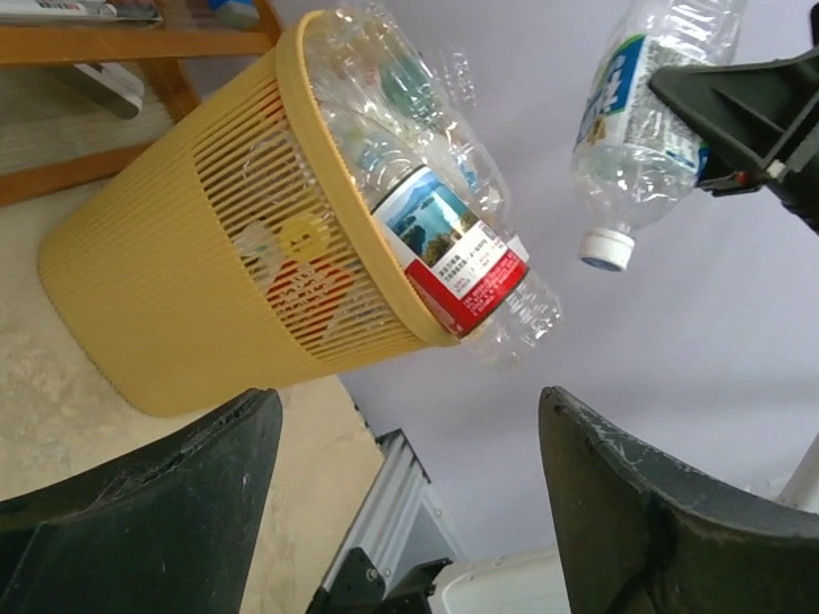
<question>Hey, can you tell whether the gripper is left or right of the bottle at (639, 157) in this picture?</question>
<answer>left</answer>
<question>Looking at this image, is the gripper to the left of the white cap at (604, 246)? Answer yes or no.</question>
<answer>yes</answer>
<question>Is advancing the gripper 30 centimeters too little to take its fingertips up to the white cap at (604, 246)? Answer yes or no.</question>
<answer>no</answer>
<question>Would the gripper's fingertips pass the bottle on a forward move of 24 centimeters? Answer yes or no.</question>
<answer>yes</answer>
